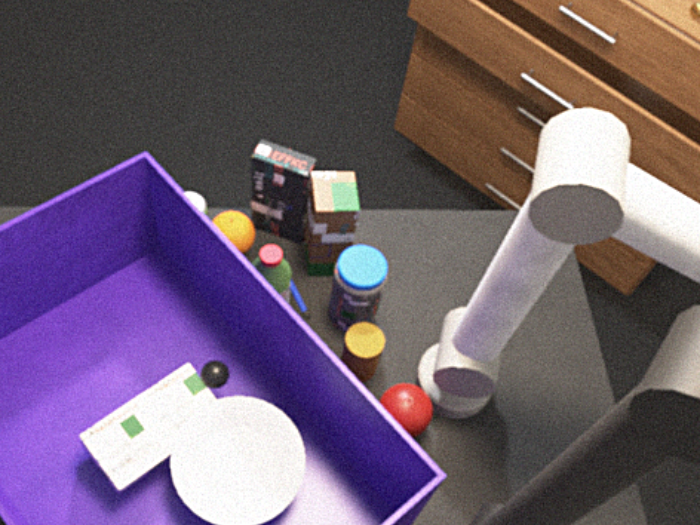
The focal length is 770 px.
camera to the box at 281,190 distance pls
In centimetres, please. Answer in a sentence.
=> Along the camera's viewing axis, the box at 281,190 is 120.2 centimetres out.
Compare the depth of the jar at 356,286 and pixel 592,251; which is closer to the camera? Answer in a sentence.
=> Looking at the jar at 356,286 and pixel 592,251, the camera sits closer to the jar at 356,286.
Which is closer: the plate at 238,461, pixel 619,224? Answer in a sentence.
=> Looking at the plate at 238,461 and pixel 619,224, the camera sits closer to pixel 619,224.
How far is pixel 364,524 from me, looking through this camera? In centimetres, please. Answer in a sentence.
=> The camera sees pixel 364,524 at a depth of 104.4 centimetres.
